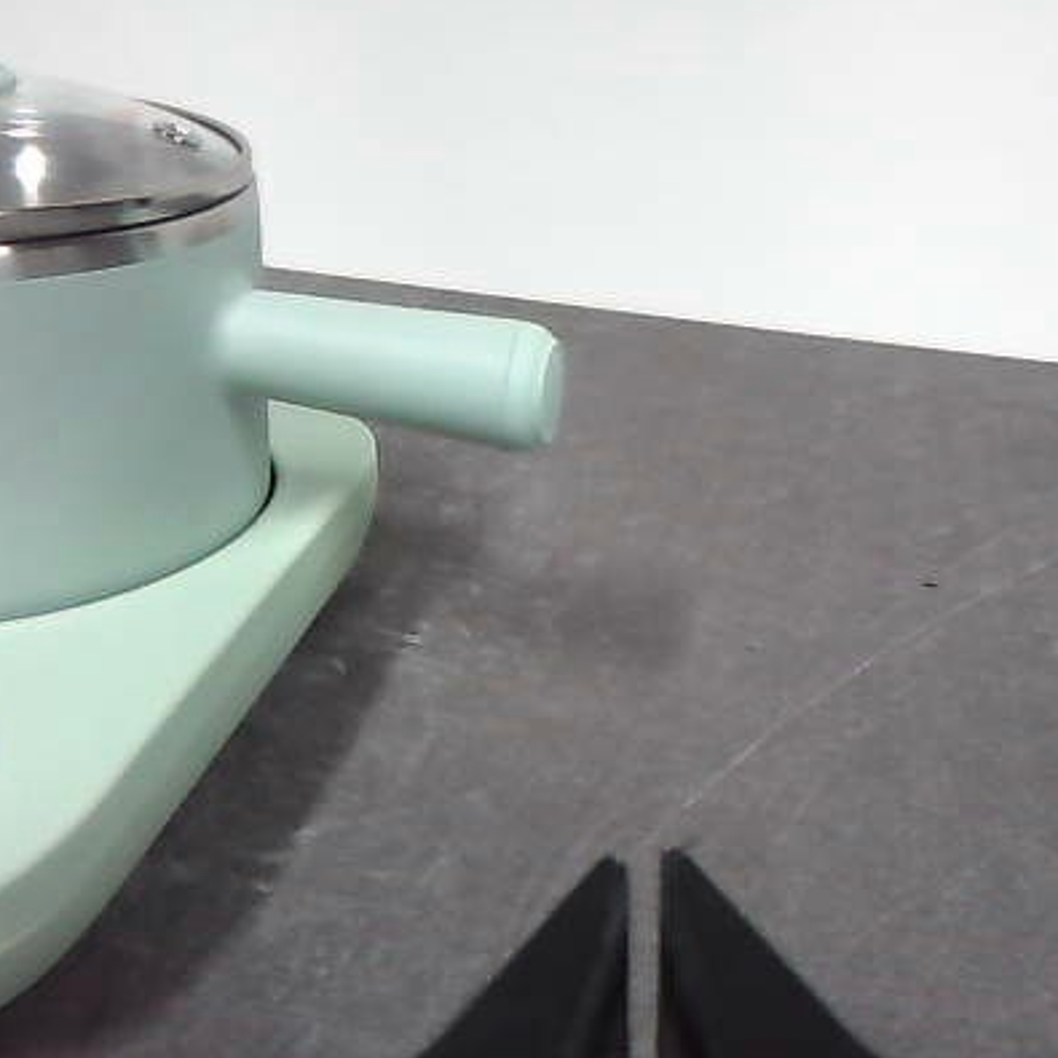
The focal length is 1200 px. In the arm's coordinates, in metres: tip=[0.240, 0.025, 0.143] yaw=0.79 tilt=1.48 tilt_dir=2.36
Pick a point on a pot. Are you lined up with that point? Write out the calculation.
Pot: at (4, 437)
Where the gripper would land, going straight down: below the image
Gap right in the image ≈ -0.139 m
Gap up in the image ≈ 0.159 m
Image right, in the arm's axes = (cos(yaw), sin(yaw)) = (cos(0.79), sin(0.79)) = (0.704, 0.710)
Image up, in the arm's axes = (-sin(yaw), cos(yaw)) = (-0.710, 0.704)
Move = gap right × image right + gap up × image up = -0.139 × (0.704, 0.710) + 0.159 × (-0.710, 0.704) = (-0.211, 0.013) m
New position = tip + move = (0.240, 0.025) + (-0.211, 0.013) = (0.029, 0.038) m
Length of the move = √((-0.211)² + 0.013²) = 0.211 m
Lined up (within 0.02 m)? 0.211 ≥ 0.02, so no
